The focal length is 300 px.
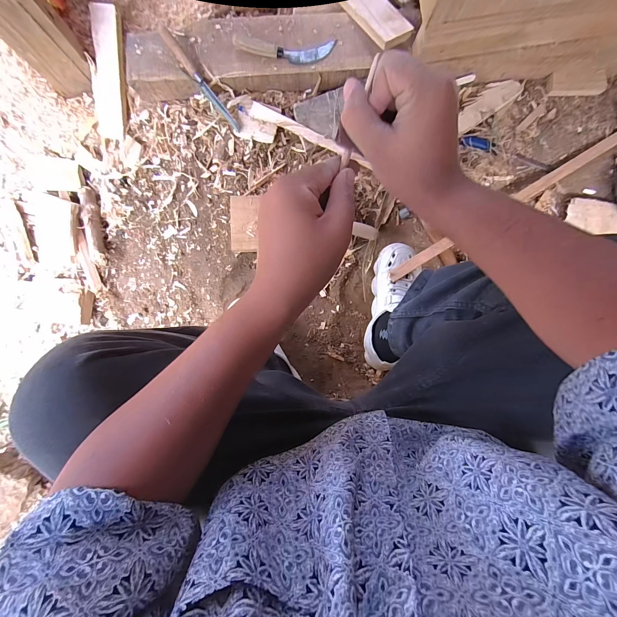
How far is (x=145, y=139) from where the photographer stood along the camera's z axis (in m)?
0.73

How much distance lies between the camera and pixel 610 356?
214mm

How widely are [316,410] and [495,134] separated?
762mm

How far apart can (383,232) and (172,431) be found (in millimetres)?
624

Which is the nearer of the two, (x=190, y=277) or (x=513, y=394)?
(x=513, y=394)

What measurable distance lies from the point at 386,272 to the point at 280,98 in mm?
479

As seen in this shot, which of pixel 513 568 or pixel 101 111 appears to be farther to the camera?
pixel 101 111

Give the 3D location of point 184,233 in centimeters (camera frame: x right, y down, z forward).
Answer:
(-30.6, -18.5, 73.0)

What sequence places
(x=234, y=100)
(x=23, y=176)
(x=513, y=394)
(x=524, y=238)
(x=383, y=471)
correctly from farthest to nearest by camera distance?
1. (x=23, y=176)
2. (x=234, y=100)
3. (x=513, y=394)
4. (x=383, y=471)
5. (x=524, y=238)

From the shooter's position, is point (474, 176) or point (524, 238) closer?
point (524, 238)

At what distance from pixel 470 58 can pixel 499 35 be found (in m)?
0.06

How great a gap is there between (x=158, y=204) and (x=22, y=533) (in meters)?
0.71

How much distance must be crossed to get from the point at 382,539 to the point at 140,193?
0.84 m

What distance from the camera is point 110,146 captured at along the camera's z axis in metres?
0.76

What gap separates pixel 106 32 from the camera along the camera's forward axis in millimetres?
698

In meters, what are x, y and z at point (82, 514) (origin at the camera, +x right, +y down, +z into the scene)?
(-0.145, 0.132, 0.189)

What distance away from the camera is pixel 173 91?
0.67m

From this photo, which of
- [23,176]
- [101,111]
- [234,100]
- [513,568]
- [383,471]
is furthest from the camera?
[23,176]

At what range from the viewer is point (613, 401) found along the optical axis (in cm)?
21.1

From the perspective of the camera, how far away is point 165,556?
7.46 inches

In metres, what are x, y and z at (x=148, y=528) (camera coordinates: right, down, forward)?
(-0.111, 0.152, 0.204)

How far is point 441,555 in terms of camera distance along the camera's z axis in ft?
0.65

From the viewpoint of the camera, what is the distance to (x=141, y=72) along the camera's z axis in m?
0.65
